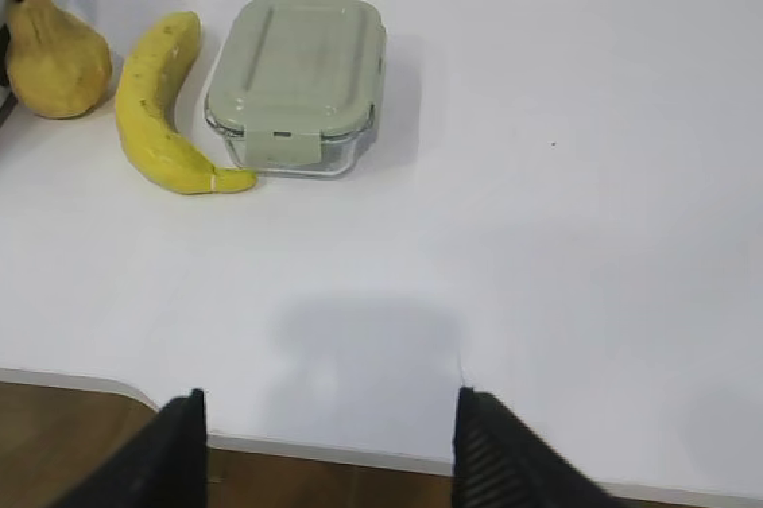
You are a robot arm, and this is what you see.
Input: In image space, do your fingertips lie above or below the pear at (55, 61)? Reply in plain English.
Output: The fingertips appear below the pear at (55, 61) in the shot.
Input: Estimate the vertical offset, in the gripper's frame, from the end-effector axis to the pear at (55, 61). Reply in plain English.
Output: The gripper should go 33 millimetres up.
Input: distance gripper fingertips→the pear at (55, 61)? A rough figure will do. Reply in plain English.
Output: Around 416 millimetres, I'd say.
